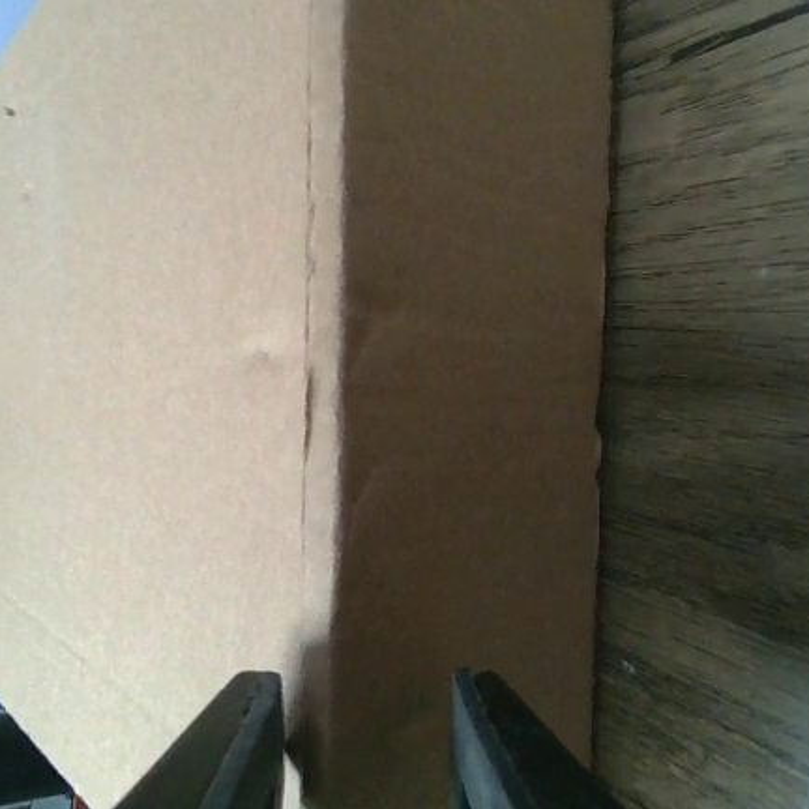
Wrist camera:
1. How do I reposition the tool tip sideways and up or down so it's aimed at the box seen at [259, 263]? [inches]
0.6 left and 2.0 up
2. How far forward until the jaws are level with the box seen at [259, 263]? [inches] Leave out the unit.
1.6
